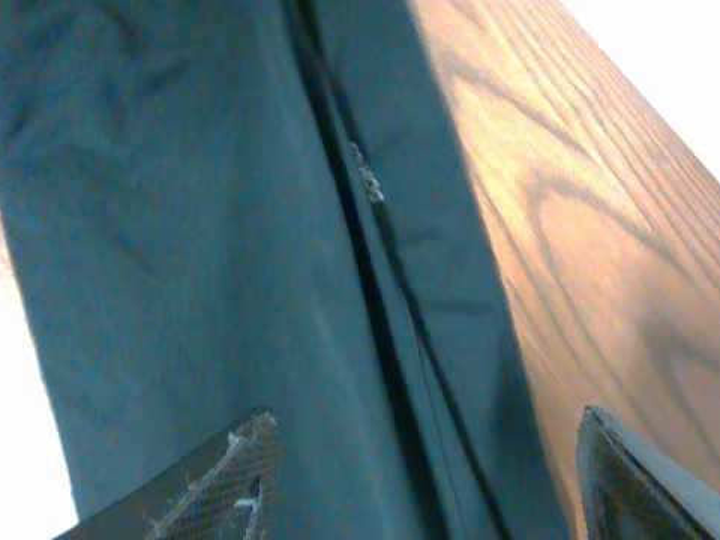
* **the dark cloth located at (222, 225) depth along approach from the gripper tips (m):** 0.158
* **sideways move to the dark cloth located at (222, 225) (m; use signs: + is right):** -0.103
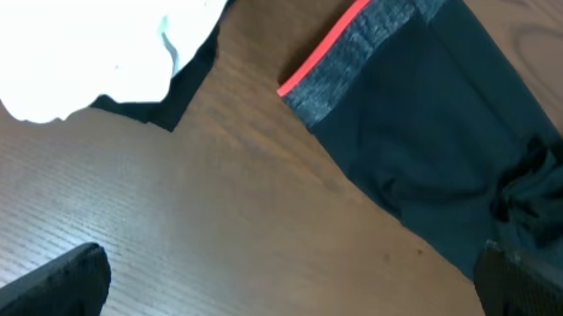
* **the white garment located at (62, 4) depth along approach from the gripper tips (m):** 0.189
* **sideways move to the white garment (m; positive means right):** -0.150
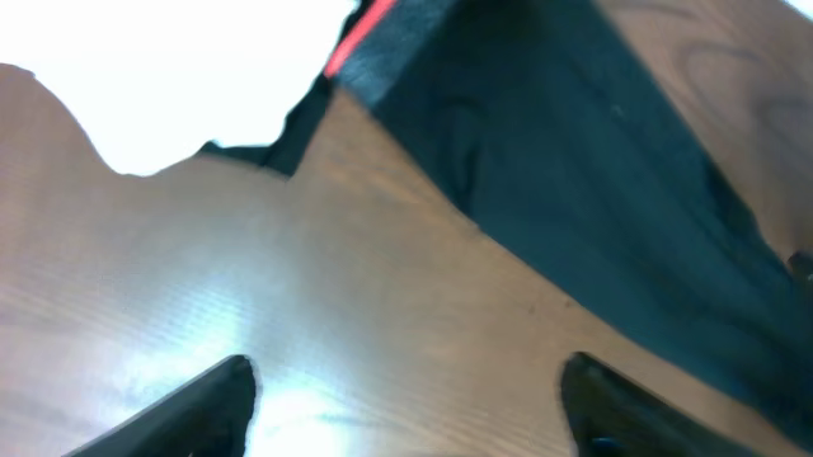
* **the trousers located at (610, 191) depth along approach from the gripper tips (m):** 0.294
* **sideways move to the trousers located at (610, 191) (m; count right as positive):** 0.189
